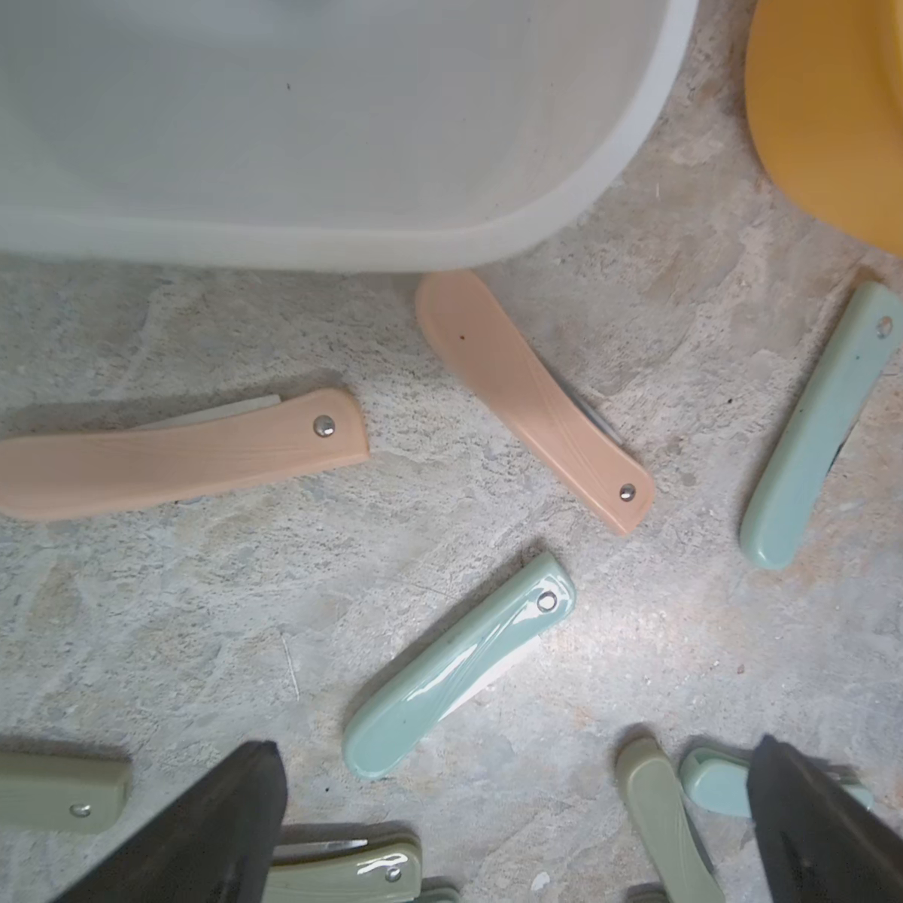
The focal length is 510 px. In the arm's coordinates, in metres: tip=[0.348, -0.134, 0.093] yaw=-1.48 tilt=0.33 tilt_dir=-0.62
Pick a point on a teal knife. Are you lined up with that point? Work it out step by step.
Teal knife: pixel (530, 603)
Going straight down, the gripper lands at: (468, 574)
Gap right in the image ≈ 0.019 m
Gap up in the image ≈ -0.008 m
Image right, in the arm's axes = (cos(yaw), sin(yaw)) = (cos(-1.48), sin(-1.48)) = (0.091, -0.996)
Image up, in the arm's axes = (-sin(yaw), cos(yaw)) = (0.996, 0.091)
Move = gap right × image right + gap up × image up = 0.019 × (0.091, -0.996) + (-0.008) × (0.996, 0.091) = (-0.006, -0.020) m
Goal = tip + move = (0.348, -0.134) + (-0.006, -0.020) = (0.342, -0.154) m
Distance to move = √((-0.006)² + (-0.020)²) = 0.021 m
Lined up (within 0.02 m)? 0.021 ≥ 0.02, so no
